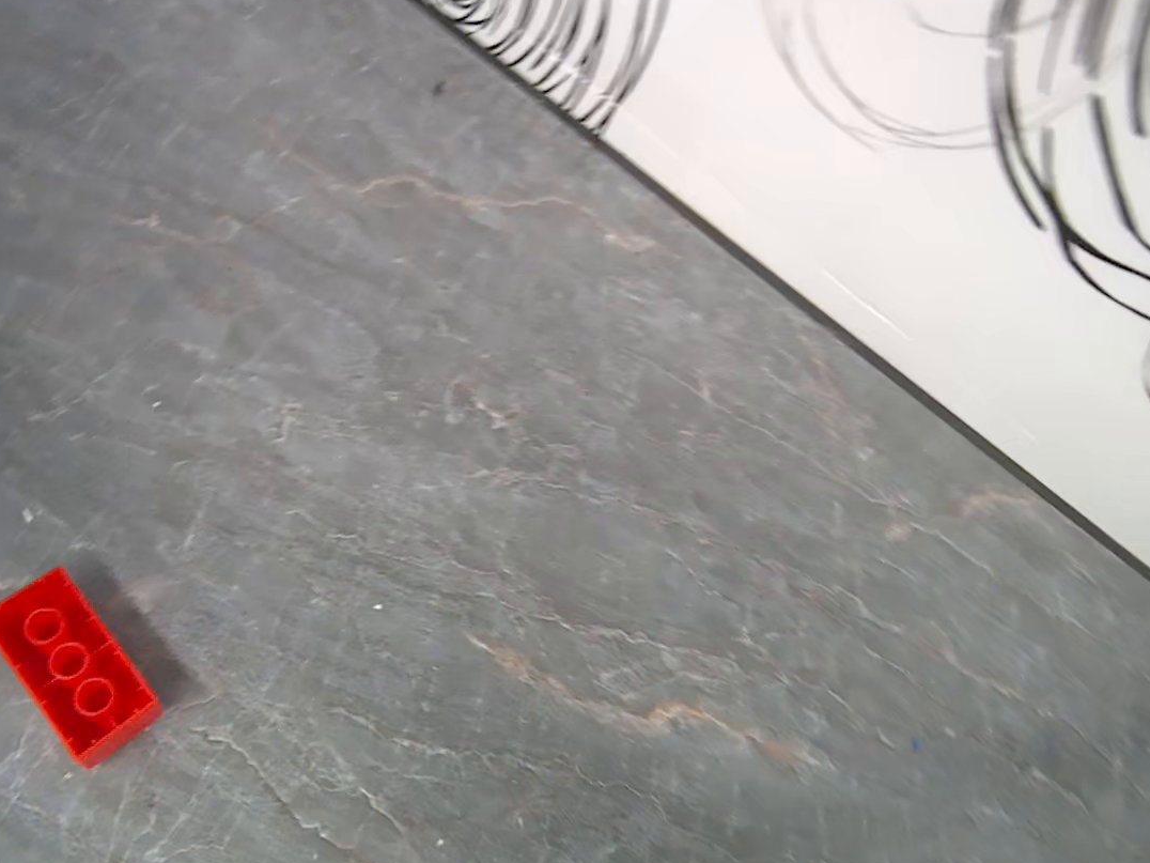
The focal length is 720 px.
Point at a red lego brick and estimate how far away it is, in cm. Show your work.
Pixel: (83, 682)
Edge pixels: (20, 590), (125, 741)
Apparent size = √((125 - 20)² + (741 - 590)²) = 184 px
True size ≈ 6.8 cm
Depth = focal length · true size / apparent size = 720 · 6.8 / 184 = 26.6 cm
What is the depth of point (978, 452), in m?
0.48
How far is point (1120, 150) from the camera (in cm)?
38.4
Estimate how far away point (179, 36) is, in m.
0.43
